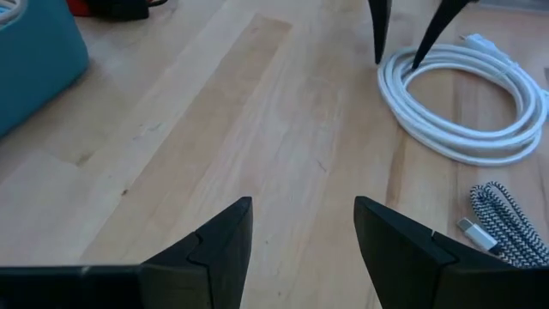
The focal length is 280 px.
Does the teal bin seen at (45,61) appear on the right-hand side relative to the gripper? Format: JSON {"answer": false}
Would moving the gripper 31 cm in its pointing direction leave it still before the teal bin? Format: JSON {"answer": false}
How far do you have to raise or lower the gripper, in its own frame, to point straight at the teal bin? Measure in cm. Format: JSON Use signs: + is up. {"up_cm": 5.3}
